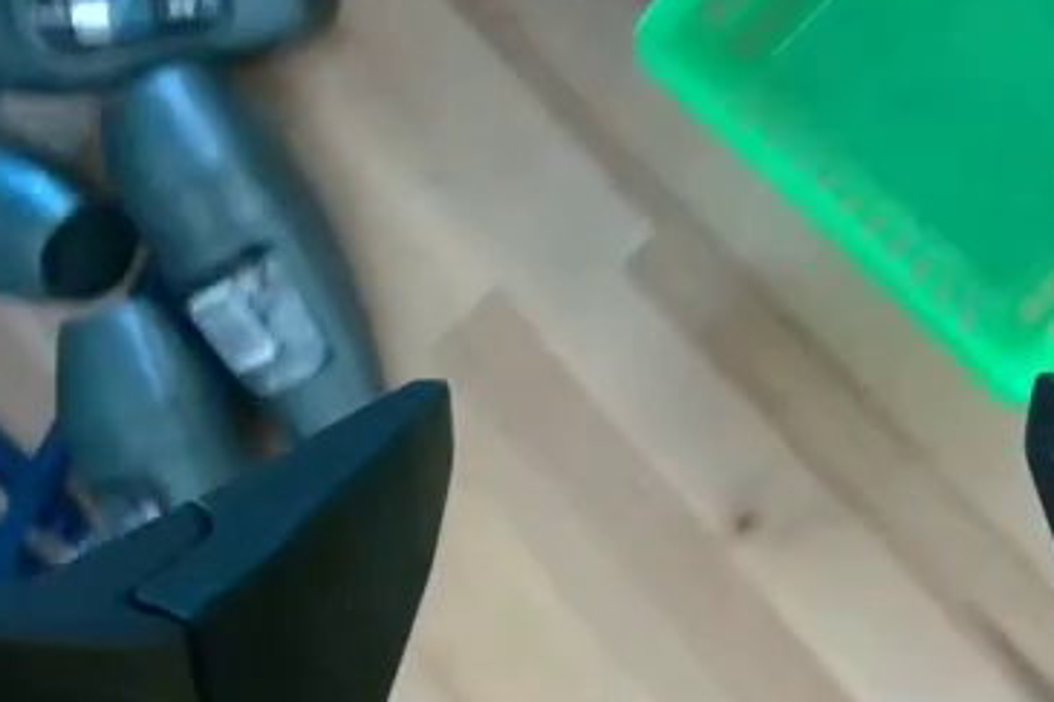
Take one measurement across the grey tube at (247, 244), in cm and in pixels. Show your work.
Real size: about 4.2 cm
Opposite edges: (170, 287), (317, 206)
Size in the image = sqrt((317 - 170)^2 + (287 - 206)^2) = 168 px
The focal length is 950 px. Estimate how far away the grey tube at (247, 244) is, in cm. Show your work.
Distance from the camera = focal length * real size / size in the image = 950 * 4.2 / 168 = 23.8 cm
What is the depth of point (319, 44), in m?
0.27
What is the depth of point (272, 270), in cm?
24.2
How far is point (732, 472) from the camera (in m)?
0.25
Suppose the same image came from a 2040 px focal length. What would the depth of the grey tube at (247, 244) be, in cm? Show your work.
Distance from the camera = focal length * real size / size in the image = 2040 * 4.2 / 168 = 51.0 cm
